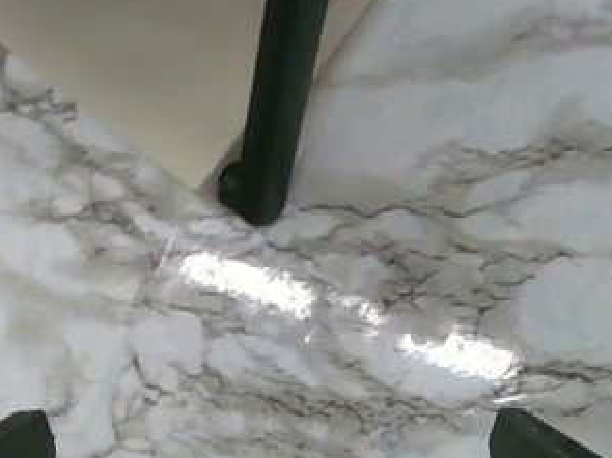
**Question:** depth from camera for point (x=129, y=318)
Answer in m. Roughly is fine.
**Answer:** 0.40 m, roughly.

**Question:** Does point (x=117, y=245) appear closer to the camera than point (x=299, y=438) in this picture? Yes or no?
**Answer:** no

**Question:** For this image, is the camera closer to point (x=586, y=436) or not, when compared with point (x=324, y=125)? Yes or no?
**Answer:** yes

**Question:** Does point (x=131, y=3) appear deeper in the image than point (x=403, y=411)? Yes or no?
**Answer:** yes

